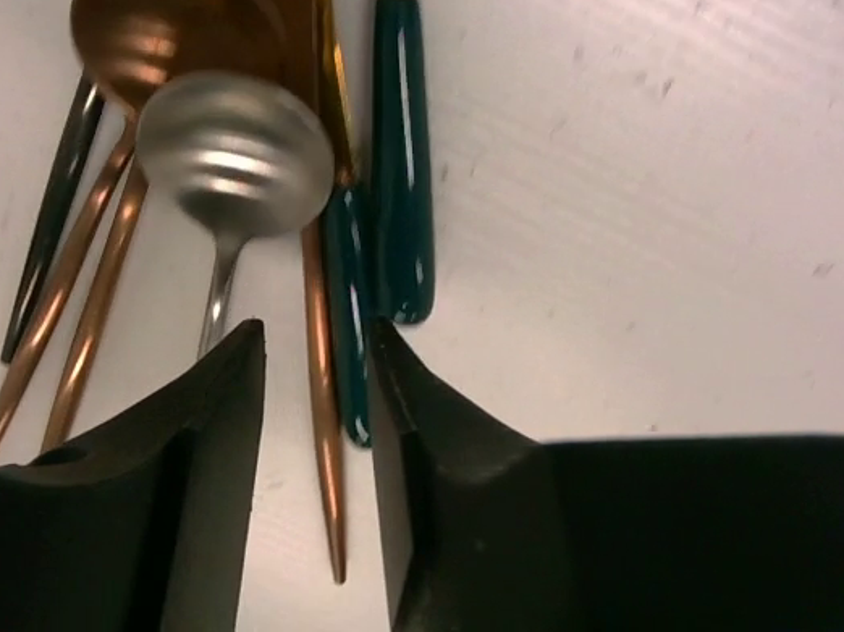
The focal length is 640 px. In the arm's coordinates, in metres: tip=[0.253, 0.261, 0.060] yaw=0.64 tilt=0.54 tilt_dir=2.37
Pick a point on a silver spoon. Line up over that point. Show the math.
Silver spoon: at (243, 155)
Spot straight below the gripper: (327, 288)
Gap right in the image ≈ -0.017 m
Gap up in the image ≈ 0.039 m
Image right, in the arm's axes = (cos(yaw), sin(yaw)) = (cos(0.64), sin(0.64)) = (0.802, 0.597)
Image up, in the arm's axes = (-sin(yaw), cos(yaw)) = (-0.597, 0.802)
Move = gap right × image right + gap up × image up = -0.017 × (0.802, 0.597) + 0.039 × (-0.597, 0.802) = (-0.037, 0.021) m
New position = tip + move = (0.253, 0.261) + (-0.037, 0.021) = (0.216, 0.282) m
Distance to move = √((-0.037)² + 0.021²) = 0.043 m
Lined up before the move (within 0.02 m)? 0.043 ≥ 0.02, so no
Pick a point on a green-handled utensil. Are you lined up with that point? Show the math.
Green-handled utensil: at (401, 162)
Spot straight below the gripper: (327, 288)
Gap right in the image ≈ 0.019 m
Gap up in the image ≈ 0.036 m
Image right, in the arm's axes = (cos(yaw), sin(yaw)) = (cos(0.64), sin(0.64)) = (0.802, 0.597)
Image up, in the arm's axes = (-sin(yaw), cos(yaw)) = (-0.597, 0.802)
Move = gap right × image right + gap up × image up = 0.019 × (0.802, 0.597) + 0.036 × (-0.597, 0.802) = (-0.006, 0.040) m
New position = tip + move = (0.253, 0.261) + (-0.006, 0.040) = (0.247, 0.301) m
Distance to move = √((-0.006)² + 0.040²) = 0.040 m
Lined up (within 0.02 m)? 0.040 ≥ 0.02, so no
